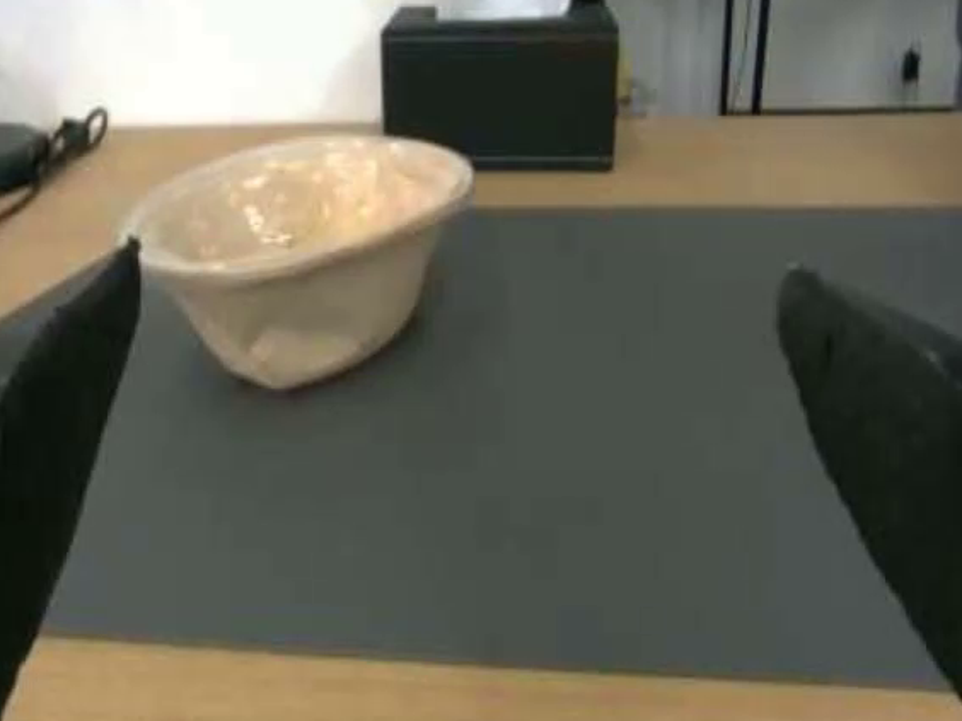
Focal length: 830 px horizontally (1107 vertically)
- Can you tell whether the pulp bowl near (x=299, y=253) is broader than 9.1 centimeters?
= Yes.
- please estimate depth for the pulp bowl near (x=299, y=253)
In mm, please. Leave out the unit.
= 377
